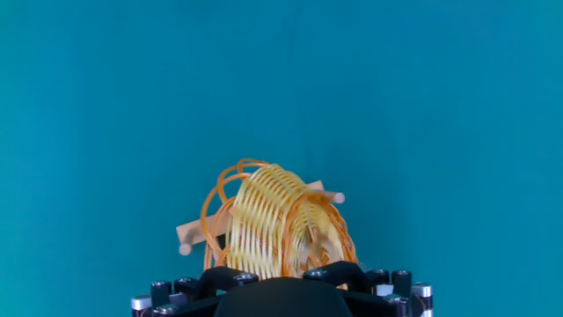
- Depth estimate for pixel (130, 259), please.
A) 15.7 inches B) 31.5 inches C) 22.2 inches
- A
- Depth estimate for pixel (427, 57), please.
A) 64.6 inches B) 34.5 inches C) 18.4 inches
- C
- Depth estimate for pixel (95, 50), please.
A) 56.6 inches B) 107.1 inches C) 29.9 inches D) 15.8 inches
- D
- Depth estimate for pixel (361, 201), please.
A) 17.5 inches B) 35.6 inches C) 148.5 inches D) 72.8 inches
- A
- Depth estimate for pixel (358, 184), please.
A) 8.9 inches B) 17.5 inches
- B
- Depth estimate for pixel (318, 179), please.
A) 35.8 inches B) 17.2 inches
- B
